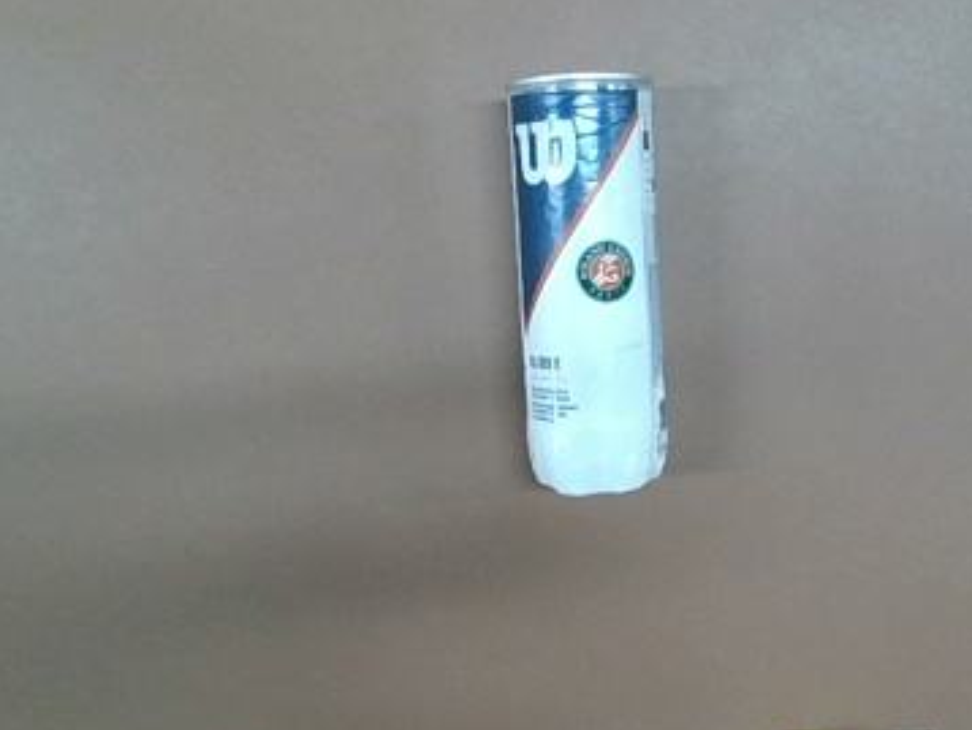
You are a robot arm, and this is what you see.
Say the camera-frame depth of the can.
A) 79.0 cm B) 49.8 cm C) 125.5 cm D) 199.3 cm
B
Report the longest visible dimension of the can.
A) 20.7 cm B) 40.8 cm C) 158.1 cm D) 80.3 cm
A
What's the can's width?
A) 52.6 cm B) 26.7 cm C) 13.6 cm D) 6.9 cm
D
